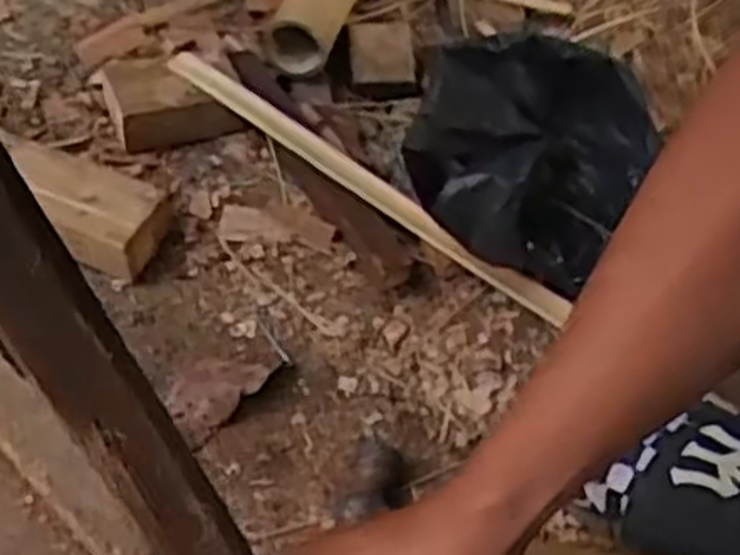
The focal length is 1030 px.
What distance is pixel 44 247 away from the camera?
322mm

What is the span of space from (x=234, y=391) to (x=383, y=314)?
0.422 feet

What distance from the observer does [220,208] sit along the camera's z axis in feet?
2.567

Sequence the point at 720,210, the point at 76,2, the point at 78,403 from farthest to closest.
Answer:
the point at 76,2 → the point at 720,210 → the point at 78,403

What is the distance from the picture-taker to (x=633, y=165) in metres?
0.737

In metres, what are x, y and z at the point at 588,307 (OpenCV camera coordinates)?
(0.091, 0.013, 0.437)

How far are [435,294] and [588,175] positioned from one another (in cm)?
13.9

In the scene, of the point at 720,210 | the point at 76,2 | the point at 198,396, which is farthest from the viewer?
the point at 76,2

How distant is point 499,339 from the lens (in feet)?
2.398

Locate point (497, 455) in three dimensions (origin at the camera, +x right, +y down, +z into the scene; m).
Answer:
(0.053, 0.075, 0.435)

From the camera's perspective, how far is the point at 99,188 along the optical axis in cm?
73.3

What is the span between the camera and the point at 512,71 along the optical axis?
718 mm

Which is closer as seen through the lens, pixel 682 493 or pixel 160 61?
pixel 682 493

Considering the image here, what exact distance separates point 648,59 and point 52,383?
69.1cm

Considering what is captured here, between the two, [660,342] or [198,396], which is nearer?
[660,342]

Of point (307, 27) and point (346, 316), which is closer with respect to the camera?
point (346, 316)

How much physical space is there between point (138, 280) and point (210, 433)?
5.59 inches

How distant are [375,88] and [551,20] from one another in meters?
0.183

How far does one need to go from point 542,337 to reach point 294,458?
0.648ft

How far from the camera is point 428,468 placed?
2.173 feet

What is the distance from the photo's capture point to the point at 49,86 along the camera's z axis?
0.844 m

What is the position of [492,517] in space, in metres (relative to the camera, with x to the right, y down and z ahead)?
(0.051, 0.100, 0.432)

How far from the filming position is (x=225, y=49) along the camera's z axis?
0.858m
